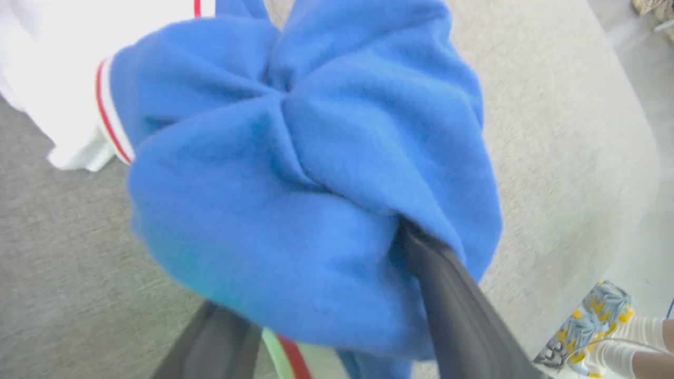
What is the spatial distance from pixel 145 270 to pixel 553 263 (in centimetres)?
30.6

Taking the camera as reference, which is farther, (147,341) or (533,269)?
(533,269)

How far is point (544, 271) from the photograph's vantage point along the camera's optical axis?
21.8cm

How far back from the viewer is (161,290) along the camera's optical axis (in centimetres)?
11.2

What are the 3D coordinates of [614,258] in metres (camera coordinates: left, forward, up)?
(-0.315, 0.271, -0.091)

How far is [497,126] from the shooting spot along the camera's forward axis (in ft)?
0.707

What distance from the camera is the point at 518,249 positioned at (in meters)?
0.206

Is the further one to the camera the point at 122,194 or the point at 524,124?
the point at 524,124

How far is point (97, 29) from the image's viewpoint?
0.396ft

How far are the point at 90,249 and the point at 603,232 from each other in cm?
43.4

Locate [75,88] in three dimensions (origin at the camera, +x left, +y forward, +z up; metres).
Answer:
(0.119, 0.112, 0.041)

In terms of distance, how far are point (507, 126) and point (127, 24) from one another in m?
0.276

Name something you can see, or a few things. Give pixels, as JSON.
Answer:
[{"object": "patterned shoe", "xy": [595, 327]}]

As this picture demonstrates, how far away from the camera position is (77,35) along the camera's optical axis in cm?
11.7

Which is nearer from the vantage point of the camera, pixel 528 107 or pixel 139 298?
pixel 139 298

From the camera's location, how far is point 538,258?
21.7cm

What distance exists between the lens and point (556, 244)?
0.230 metres
